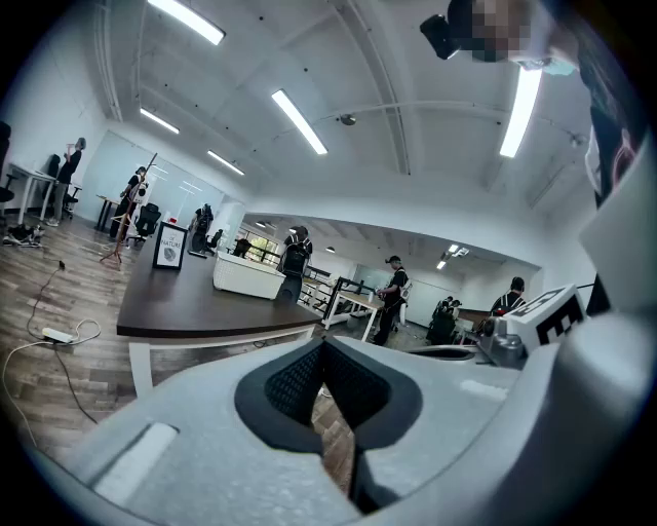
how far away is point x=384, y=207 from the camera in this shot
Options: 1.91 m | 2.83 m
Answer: 2.83 m
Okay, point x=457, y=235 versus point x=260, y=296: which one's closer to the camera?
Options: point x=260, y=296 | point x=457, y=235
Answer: point x=260, y=296
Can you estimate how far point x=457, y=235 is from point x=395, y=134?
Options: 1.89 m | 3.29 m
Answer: 1.89 m
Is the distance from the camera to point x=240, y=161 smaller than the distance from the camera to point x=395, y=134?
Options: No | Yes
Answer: No
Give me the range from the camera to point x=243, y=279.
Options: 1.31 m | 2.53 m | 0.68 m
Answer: 0.68 m
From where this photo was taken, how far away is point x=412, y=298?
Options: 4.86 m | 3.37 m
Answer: 4.86 m
